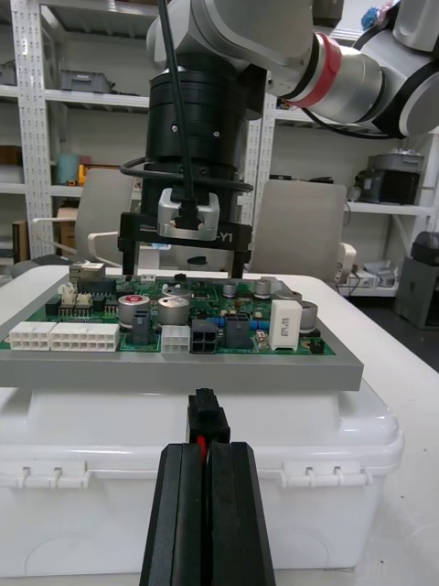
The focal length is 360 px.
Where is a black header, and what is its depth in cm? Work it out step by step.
Position in the image: (205, 341)
Edge pixels: (190, 336), (217, 336)
Size in pixels = 217 - 190 = 27 px
Actual size ≈ 1.4 cm
Distance from the camera = focal length × actual size / size in pixels = 360 × 1.4 / 27 = 18.7 cm
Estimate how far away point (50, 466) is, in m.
0.183
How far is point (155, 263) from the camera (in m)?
2.460
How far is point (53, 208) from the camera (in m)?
2.333
